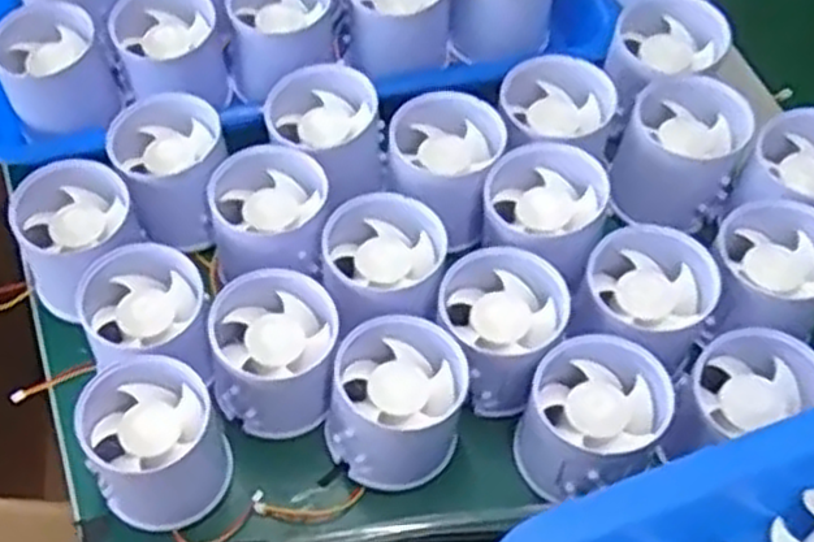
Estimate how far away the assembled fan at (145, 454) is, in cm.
38.5
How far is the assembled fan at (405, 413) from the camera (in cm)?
39.0
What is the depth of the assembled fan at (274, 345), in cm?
39.9
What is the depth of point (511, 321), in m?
0.378
